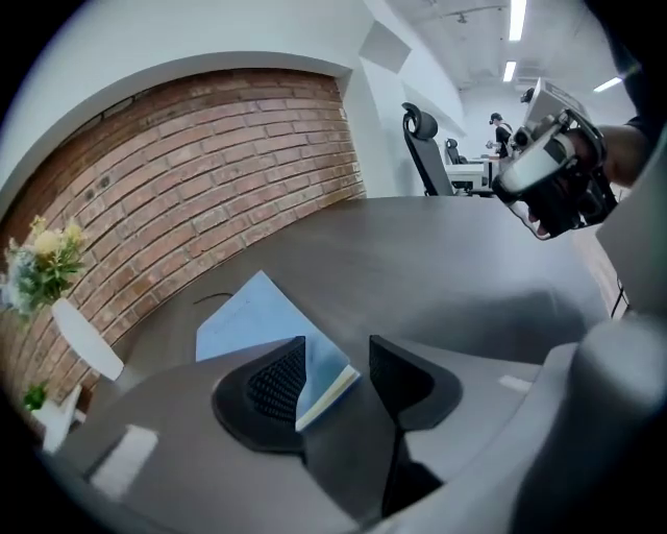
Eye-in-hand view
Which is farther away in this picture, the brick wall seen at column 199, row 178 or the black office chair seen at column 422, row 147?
The black office chair
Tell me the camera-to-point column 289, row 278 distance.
Roughly 27.2 cm
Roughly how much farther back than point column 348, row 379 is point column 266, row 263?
Roughly 25.0 cm
